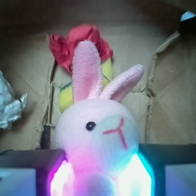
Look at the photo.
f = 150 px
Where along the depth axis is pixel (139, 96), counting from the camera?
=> Approx. 0.166 meters
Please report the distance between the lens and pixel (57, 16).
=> Approx. 0.178 meters
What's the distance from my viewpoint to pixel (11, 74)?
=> Approx. 0.173 meters
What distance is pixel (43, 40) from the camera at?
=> Approx. 0.180 meters
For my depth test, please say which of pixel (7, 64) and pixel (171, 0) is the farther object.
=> Pixel (7, 64)
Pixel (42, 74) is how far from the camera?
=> Approx. 0.172 meters
